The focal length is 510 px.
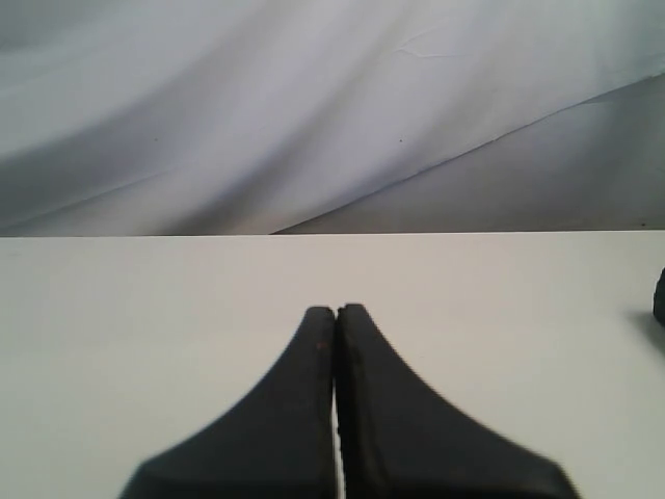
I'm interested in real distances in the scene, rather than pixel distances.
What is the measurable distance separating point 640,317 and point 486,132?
0.490m

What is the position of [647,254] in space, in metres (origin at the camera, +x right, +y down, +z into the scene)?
(0.396, 0.035, 0.646)

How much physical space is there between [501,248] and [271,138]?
0.448m

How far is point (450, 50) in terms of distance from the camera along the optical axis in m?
0.878

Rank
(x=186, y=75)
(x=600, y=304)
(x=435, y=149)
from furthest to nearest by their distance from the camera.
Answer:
(x=435, y=149) → (x=186, y=75) → (x=600, y=304)

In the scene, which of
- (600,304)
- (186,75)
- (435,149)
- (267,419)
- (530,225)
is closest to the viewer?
(267,419)

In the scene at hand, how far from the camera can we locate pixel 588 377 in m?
0.434

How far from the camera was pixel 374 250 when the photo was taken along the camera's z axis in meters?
0.662

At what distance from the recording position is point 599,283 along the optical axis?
58.0cm

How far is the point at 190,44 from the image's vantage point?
33.50 inches

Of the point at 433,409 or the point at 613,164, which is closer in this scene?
the point at 433,409

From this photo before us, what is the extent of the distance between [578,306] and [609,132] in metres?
0.541

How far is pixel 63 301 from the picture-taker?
0.552m

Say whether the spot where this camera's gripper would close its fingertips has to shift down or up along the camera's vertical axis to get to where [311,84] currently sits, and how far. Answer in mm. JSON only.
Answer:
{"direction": "up", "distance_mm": 276}

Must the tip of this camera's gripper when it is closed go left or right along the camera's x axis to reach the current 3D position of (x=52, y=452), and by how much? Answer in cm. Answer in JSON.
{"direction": "left", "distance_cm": 19.9}

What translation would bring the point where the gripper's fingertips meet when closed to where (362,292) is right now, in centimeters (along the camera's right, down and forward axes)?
(3.3, 4.1, 44.5)

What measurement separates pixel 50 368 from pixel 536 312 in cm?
46.2

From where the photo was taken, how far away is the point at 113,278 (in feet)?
1.969

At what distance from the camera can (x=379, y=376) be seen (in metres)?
0.083

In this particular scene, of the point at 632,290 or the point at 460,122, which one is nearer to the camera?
the point at 632,290

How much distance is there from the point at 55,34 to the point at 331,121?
0.477 metres

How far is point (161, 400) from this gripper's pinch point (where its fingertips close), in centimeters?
34.3

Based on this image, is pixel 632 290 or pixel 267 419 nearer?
pixel 267 419

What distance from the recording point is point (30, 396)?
420 mm

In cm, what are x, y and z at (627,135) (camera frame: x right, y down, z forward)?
(54.2, -16.6, 94.5)

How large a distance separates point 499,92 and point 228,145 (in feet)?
1.599

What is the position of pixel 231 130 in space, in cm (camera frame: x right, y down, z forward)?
(-17.5, -16.8, 89.9)
